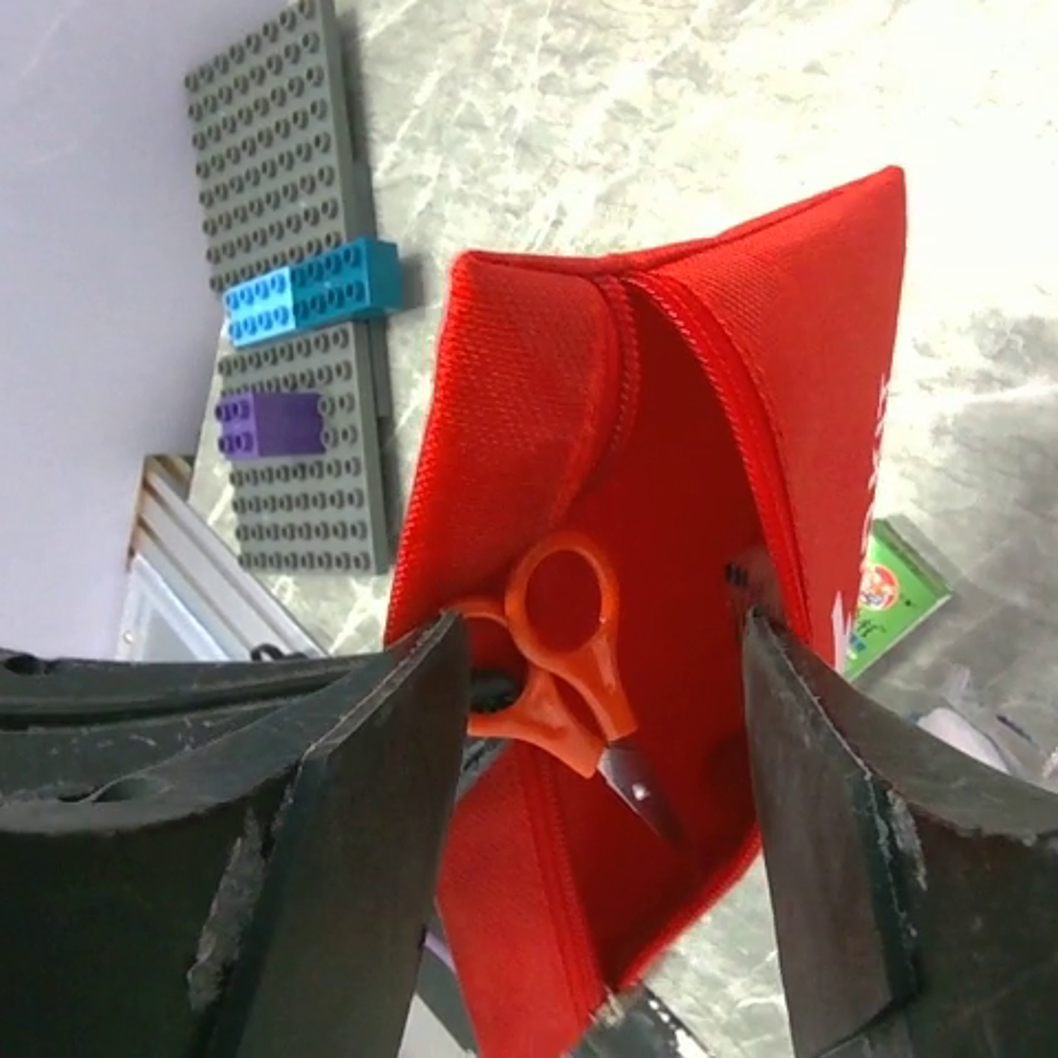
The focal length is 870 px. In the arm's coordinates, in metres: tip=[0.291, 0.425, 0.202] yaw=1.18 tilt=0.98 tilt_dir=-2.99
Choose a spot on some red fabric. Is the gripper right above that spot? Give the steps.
Red fabric: pixel (660, 364)
Where the gripper would land: (638, 623)
Offset right in the picture ~ 0.017 m
Offset up in the picture ~ 0.044 m
Picture right, in the arm's axes = (cos(yaw), sin(yaw)) = (cos(1.18), sin(1.18)) = (0.381, 0.925)
Picture up, in the arm's axes = (-sin(yaw), cos(yaw)) = (-0.925, 0.381)
Move = offset right * picture right + offset up * picture up = 0.017 * (0.381, 0.925) + 0.044 * (-0.925, 0.381) = (-0.034, 0.032) m
Target = tip + move = (0.291, 0.425) + (-0.034, 0.032) = (0.257, 0.457) m
Length of the move = sqrt((-0.034)**2 + 0.032**2) = 0.047 m
Lined up (within 0.02 m)? 0.047 >= 0.02, so no
